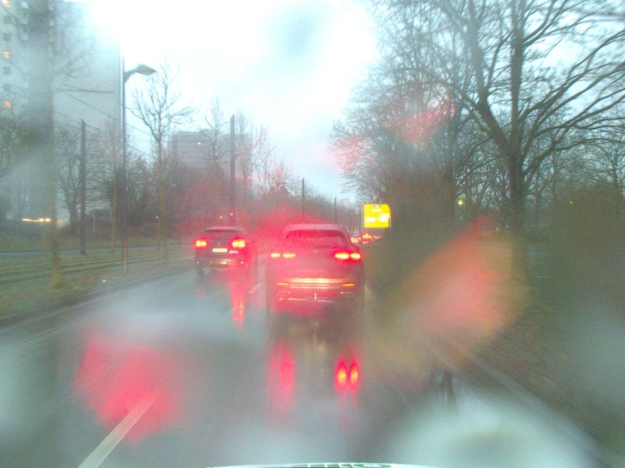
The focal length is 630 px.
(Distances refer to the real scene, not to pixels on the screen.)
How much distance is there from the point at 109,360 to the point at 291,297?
160 inches

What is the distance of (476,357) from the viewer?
713 centimetres

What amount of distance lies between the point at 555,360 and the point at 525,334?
1882 millimetres

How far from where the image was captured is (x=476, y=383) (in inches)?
258

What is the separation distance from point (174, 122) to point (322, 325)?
16306 millimetres

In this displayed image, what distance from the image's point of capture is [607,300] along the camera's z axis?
12279mm

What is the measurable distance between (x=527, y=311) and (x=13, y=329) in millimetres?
8481

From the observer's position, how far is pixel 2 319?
9.74 m

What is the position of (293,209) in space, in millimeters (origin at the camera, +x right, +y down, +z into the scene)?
(-334, -405, 10832)

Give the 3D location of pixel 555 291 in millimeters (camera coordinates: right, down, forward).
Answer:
(5495, 1250, 14307)

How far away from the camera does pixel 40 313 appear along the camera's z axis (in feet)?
36.3

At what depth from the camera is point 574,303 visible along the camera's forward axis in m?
12.0

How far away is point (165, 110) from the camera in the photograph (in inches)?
980

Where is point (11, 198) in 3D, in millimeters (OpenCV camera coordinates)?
(-26868, -3053, 56194)

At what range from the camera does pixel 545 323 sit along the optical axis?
964 cm

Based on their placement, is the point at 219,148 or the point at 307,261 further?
the point at 219,148

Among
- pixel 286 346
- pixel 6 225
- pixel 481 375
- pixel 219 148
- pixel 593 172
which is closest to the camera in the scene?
pixel 481 375

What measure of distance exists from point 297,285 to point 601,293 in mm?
7059

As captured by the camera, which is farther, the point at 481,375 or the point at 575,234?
the point at 575,234

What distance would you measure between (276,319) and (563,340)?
4654 mm

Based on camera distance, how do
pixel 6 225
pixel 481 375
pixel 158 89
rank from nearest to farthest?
pixel 481 375, pixel 158 89, pixel 6 225

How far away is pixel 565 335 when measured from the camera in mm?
8357

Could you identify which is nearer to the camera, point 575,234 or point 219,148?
point 219,148
